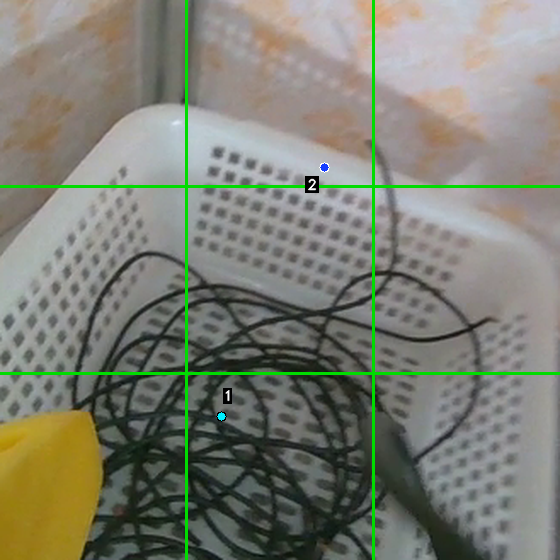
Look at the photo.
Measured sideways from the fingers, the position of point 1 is 0.076 m left.
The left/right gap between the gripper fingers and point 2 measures 0.020 m left.
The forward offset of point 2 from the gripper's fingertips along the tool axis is 0.292 m.
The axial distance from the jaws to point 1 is 0.215 m.
